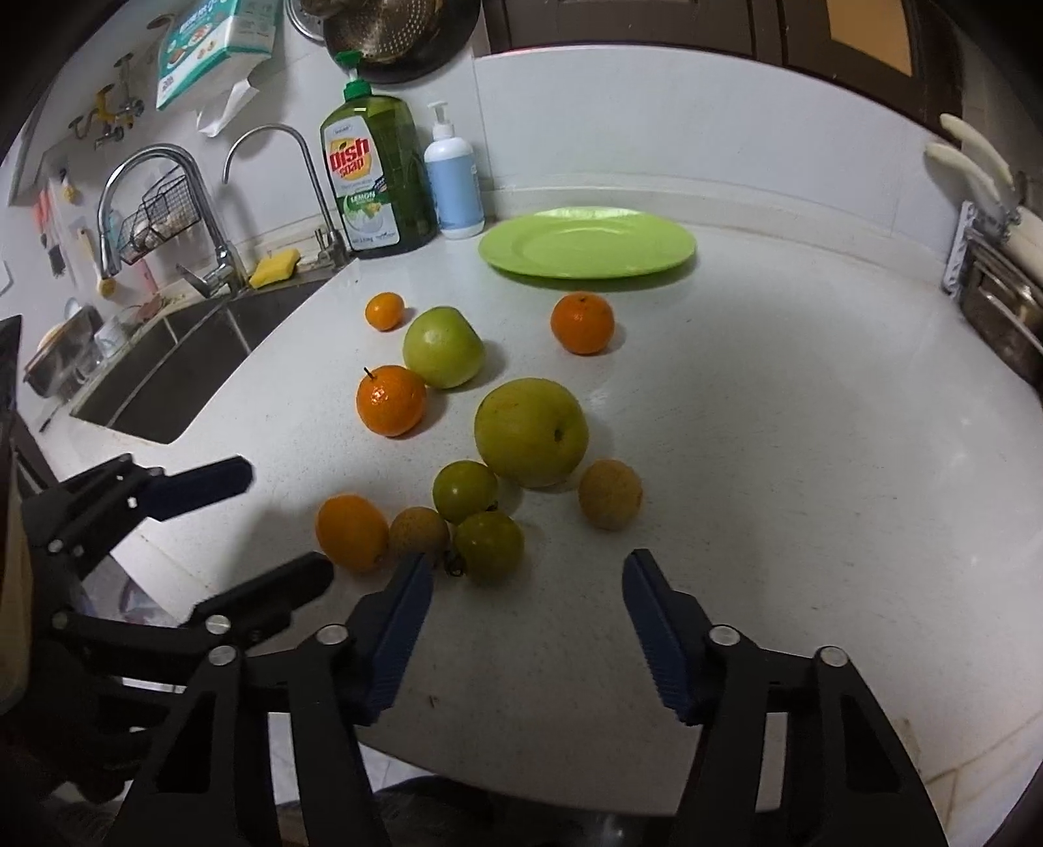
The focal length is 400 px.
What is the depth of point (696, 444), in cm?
20.0
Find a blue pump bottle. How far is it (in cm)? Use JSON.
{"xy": [454, 183], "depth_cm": 40.0}
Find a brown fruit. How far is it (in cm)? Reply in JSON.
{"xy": [610, 494], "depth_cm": 16.0}
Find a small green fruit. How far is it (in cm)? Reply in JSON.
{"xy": [489, 545], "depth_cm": 15.0}
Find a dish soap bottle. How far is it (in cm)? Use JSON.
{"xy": [379, 176], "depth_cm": 37.3}
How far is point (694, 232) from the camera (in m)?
0.42
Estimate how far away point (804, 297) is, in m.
0.30
